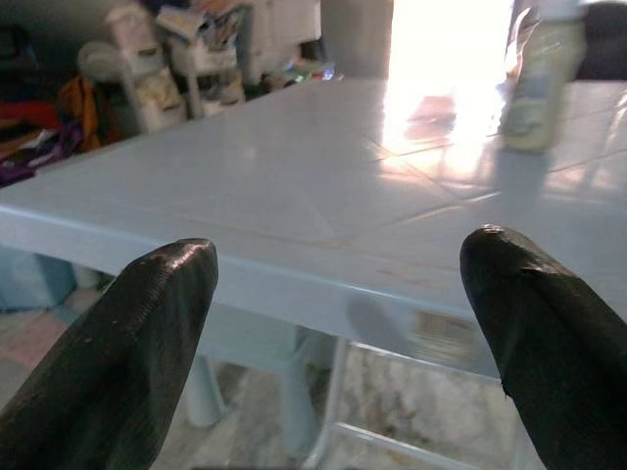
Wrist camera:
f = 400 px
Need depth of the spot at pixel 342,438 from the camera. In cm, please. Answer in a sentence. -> From where the picture was taken, the spot at pixel 342,438 is about 90.8 centimeters away.
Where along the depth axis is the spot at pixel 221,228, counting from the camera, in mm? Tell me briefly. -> The depth of the spot at pixel 221,228 is 293 millimeters.
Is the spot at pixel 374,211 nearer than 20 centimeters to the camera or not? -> no
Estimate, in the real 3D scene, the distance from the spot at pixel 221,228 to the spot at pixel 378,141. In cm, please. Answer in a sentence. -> The estimated distance from the spot at pixel 378,141 to the spot at pixel 221,228 is 25.7 centimeters.
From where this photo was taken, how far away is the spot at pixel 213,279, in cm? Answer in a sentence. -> The spot at pixel 213,279 appears at a camera distance of 10.1 centimeters.
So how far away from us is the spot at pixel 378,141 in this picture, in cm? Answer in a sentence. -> Seen from the camera, the spot at pixel 378,141 lies at a depth of 47.8 centimeters.
